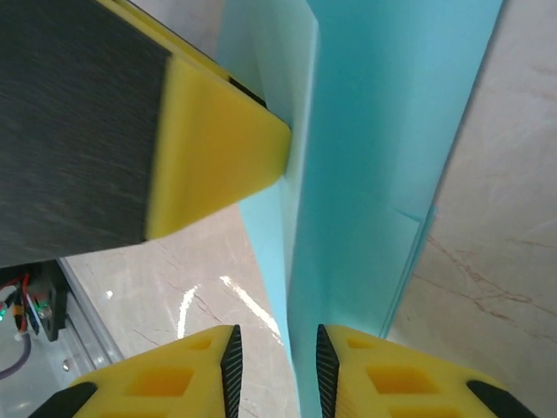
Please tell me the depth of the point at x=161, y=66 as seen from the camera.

Roughly 60 millimeters.

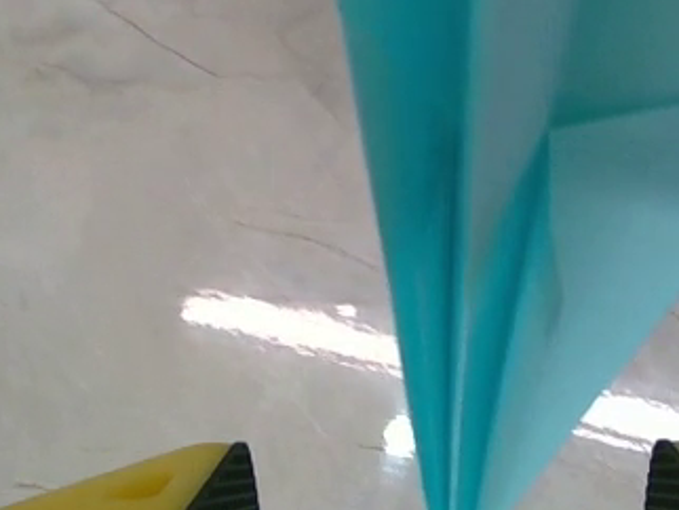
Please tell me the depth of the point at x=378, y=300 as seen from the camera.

Roughly 176 millimeters.

